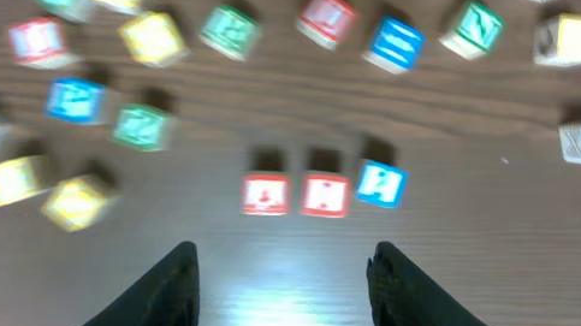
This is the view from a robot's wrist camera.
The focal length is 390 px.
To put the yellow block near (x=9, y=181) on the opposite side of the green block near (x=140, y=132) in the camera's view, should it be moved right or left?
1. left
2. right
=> 2
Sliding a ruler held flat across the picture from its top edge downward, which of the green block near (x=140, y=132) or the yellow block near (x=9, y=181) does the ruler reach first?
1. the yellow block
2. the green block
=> 2
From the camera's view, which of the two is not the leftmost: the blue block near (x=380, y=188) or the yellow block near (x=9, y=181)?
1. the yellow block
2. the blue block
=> 2
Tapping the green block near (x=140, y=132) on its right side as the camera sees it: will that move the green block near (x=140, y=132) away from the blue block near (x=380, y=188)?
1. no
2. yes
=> 2
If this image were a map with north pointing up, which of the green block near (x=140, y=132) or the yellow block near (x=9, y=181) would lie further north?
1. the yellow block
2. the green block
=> 2
